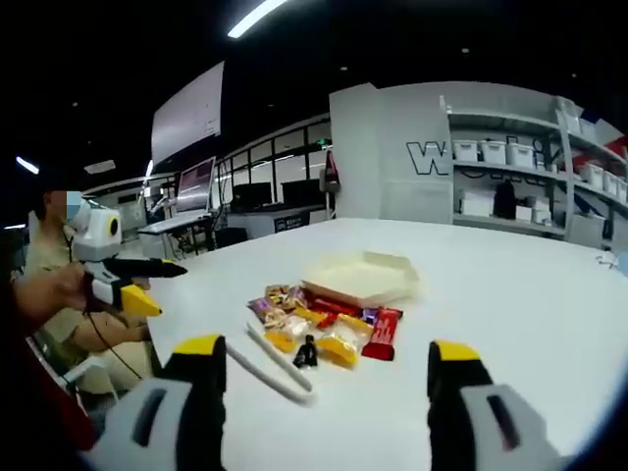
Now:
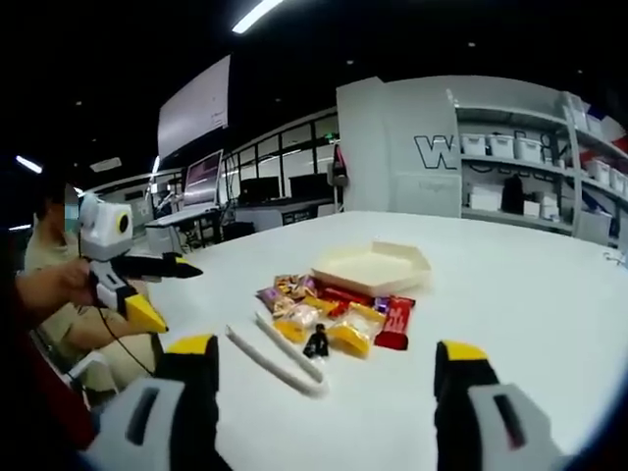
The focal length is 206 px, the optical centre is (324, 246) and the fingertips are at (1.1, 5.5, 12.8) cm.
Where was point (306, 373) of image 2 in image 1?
[296, 383]
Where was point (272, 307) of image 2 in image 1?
[263, 318]
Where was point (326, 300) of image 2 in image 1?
[315, 311]
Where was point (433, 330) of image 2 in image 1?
[421, 339]
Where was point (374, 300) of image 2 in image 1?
[362, 311]
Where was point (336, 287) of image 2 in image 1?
[325, 299]
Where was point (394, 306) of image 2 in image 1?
[382, 317]
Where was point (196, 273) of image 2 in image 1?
[184, 272]
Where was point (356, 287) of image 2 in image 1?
[345, 299]
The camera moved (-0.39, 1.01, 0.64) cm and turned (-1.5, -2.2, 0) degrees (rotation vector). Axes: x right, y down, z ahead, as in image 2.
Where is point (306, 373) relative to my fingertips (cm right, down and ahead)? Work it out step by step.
Match in image 1: (296, 383)
Lens distortion: too large to triangulate
Depth by eye ≈ 16.7 cm
Right of the camera ≈ -1.8 cm
Down from the camera ≈ 12.0 cm
Offset = (right, down, depth) - fingertips = (-1.8, 12.0, 16.7) - (1.1, 5.5, 12.8) = (-2.9, 6.5, 3.9) cm
Between the fingers? no
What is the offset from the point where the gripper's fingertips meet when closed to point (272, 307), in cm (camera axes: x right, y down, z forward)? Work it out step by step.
Match in image 1: (263, 318)
Lens distortion: small
Corrected for the turn = (263, 318) rotated by (1.5, 2.2, 0) degrees = (272, 311)
Shift in y = 311 - 307 = 4 px, too small to triangulate
Depth by eye ≈ 27.3 cm
Right of the camera ≈ -7.4 cm
Down from the camera ≈ 8.6 cm
Offset = (right, down, depth) - fingertips = (-7.4, 8.6, 27.3) - (1.1, 5.5, 12.8) = (-8.5, 3.1, 14.5) cm
Between the fingers? no
